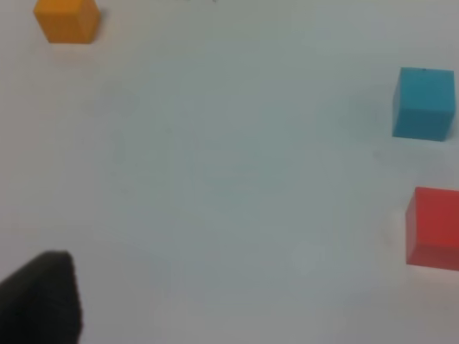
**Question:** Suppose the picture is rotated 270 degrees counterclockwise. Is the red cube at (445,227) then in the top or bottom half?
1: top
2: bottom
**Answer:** 2

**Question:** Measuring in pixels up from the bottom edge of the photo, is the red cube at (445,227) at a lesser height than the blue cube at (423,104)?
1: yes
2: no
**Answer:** 1

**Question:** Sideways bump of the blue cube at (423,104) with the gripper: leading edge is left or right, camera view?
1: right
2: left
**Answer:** 1

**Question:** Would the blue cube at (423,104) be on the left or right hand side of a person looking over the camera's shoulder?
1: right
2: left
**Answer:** 1

